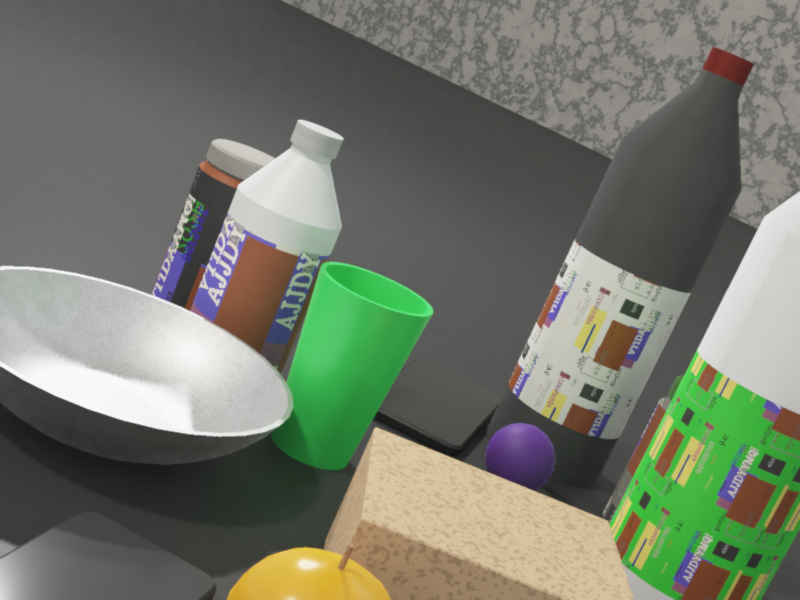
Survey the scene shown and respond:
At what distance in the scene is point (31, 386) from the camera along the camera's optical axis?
535 millimetres

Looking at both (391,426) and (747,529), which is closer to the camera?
(747,529)

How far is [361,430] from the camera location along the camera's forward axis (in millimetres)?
691

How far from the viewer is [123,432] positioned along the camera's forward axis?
0.54 meters

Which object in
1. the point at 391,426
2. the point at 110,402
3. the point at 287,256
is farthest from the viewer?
the point at 391,426

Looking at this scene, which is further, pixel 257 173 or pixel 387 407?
pixel 387 407

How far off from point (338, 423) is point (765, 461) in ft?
0.77

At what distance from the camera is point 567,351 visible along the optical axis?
81.2 cm

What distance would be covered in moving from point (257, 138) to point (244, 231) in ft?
3.16

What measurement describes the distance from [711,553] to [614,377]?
0.726ft

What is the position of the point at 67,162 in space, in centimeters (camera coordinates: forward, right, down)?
(111.0, -31.0, -12.8)

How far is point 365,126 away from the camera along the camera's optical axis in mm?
2274

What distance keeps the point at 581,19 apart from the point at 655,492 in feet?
13.06

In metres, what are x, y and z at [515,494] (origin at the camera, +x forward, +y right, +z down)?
(0.581, 0.056, 0.095)

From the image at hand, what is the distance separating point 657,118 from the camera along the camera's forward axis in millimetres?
798

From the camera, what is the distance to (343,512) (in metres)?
0.57

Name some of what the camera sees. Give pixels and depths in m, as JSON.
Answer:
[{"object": "phone", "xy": [437, 407], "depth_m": 0.850}, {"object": "ball", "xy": [521, 455], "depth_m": 0.750}]

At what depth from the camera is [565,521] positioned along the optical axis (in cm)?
57.4
